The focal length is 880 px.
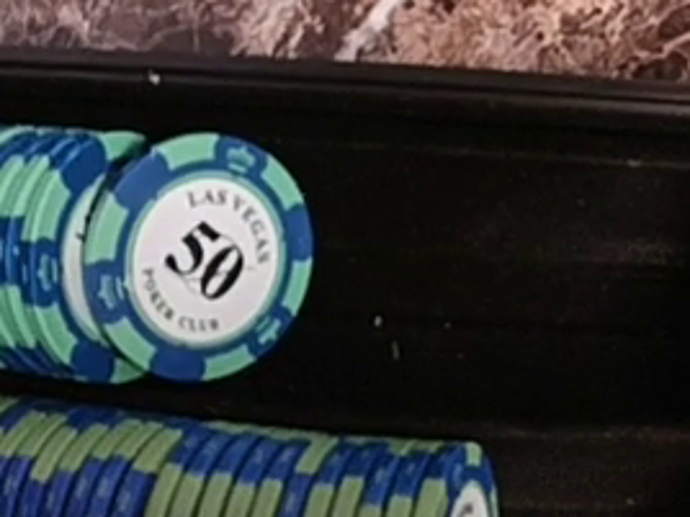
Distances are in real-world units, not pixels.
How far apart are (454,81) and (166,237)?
5.0 centimetres

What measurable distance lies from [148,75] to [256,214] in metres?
0.028

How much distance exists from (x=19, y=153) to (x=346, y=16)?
0.070 metres

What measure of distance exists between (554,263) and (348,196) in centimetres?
3.6

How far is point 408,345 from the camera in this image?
15.1cm

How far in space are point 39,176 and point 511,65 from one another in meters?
0.089

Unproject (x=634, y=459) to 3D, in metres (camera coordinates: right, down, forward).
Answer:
(0.045, 0.033, 0.134)

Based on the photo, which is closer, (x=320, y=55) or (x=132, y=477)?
(x=132, y=477)

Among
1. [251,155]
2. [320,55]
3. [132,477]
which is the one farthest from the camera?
[320,55]

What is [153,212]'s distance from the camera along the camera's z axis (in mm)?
132

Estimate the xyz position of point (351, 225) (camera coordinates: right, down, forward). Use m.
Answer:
(0.001, -0.006, 0.150)

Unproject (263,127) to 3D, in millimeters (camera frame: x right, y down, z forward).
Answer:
(-13, -21, 139)

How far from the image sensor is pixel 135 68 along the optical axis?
0.134 m

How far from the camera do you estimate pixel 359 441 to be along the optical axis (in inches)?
5.10

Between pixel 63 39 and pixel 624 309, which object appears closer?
pixel 624 309

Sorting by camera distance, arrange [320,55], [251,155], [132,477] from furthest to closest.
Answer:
1. [320,55]
2. [251,155]
3. [132,477]

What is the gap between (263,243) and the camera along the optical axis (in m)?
0.145

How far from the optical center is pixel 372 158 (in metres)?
0.141

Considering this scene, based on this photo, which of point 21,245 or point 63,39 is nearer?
point 21,245

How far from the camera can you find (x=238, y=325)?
0.144 metres

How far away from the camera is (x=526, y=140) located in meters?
0.136

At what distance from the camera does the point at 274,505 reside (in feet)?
0.386

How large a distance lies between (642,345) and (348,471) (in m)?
0.055
